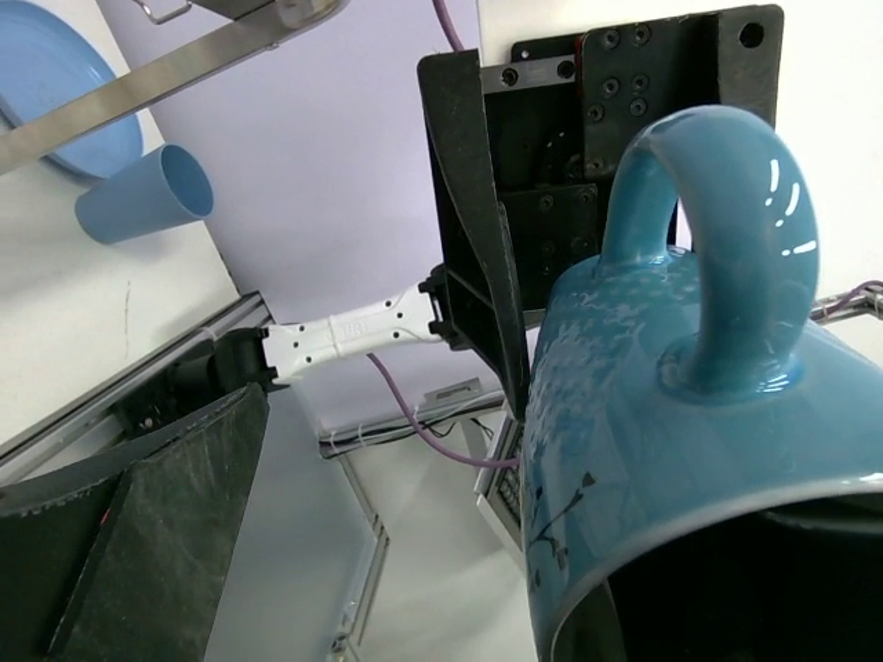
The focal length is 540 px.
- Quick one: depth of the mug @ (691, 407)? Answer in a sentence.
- It's about 83 mm away.
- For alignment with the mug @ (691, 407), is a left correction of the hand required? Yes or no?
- no
